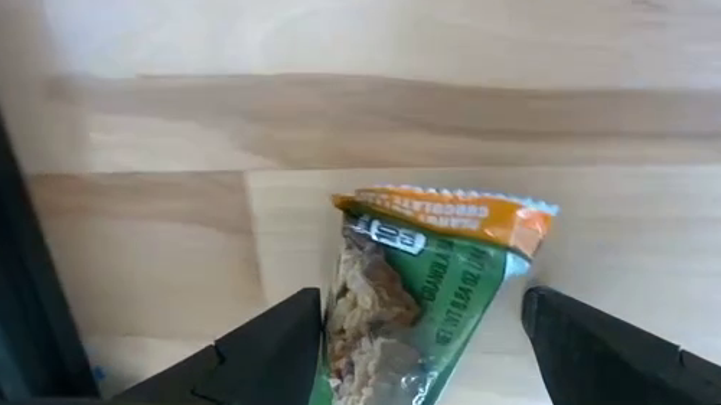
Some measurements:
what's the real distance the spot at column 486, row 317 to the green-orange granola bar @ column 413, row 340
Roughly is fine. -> 1 inch
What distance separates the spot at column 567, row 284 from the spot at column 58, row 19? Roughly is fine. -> 5 inches
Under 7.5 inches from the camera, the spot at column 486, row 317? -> yes
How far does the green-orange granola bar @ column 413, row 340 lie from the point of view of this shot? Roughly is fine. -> 4 inches
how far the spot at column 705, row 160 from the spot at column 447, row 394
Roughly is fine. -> 3 inches
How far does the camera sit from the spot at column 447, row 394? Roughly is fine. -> 5 inches
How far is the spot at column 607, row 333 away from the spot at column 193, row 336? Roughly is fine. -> 4 inches
